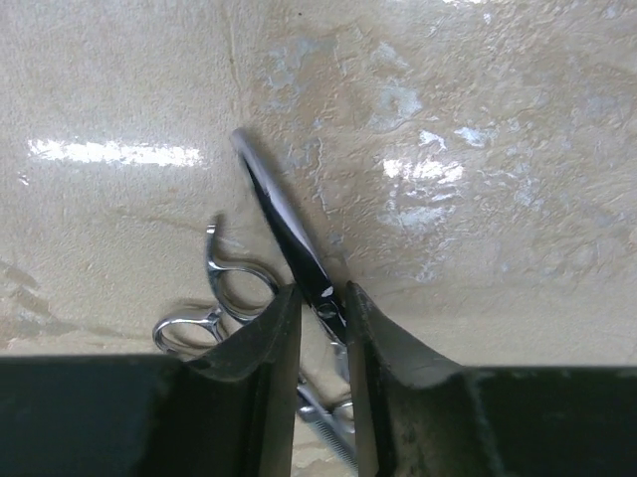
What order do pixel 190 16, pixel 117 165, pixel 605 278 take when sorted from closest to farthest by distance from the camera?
pixel 190 16
pixel 117 165
pixel 605 278

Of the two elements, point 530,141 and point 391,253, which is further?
point 391,253

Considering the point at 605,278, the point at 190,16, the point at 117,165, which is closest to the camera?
the point at 190,16

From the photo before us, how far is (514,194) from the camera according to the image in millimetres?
131

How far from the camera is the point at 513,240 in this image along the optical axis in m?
0.141

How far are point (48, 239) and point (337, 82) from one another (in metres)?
0.116

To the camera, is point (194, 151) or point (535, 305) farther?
point (535, 305)

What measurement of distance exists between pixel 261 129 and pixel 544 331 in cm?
14.0

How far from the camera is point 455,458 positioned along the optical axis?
41mm

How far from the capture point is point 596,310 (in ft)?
0.517

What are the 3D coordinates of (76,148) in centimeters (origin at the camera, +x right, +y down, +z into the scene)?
(-7.9, -3.0, 12.3)

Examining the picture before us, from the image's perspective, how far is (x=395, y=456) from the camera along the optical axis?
6.6 centimetres

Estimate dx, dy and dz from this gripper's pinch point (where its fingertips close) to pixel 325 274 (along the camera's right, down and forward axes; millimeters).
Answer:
(1, -7, -6)

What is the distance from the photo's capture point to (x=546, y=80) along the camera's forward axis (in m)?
0.114

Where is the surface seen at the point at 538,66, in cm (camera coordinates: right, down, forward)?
(6.1, -5.2, 11.2)

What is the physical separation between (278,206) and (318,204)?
1.4 cm

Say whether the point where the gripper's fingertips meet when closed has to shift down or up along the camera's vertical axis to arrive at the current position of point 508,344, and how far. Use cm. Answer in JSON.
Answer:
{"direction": "down", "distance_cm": 2.5}

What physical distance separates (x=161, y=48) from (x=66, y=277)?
0.094m

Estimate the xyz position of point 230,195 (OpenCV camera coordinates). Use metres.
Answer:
(-0.032, -0.017, 0.131)

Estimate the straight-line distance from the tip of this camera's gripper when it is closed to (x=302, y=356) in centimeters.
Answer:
3.7

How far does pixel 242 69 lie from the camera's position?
4.39 inches

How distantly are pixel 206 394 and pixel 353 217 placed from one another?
0.098 metres

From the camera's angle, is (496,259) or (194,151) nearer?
(194,151)

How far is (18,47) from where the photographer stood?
0.355ft

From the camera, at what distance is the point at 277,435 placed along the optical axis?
0.298 ft

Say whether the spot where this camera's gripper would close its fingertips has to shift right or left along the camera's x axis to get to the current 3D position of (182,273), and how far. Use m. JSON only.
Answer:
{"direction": "left", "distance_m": 0.053}
